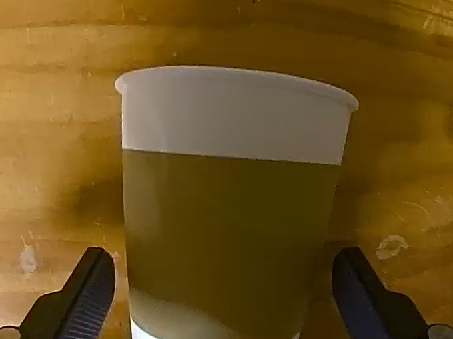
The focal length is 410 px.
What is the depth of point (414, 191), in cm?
18.7
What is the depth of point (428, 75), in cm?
19.9
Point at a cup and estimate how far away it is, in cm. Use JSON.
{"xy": [231, 157], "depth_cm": 9.4}
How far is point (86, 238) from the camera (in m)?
0.142
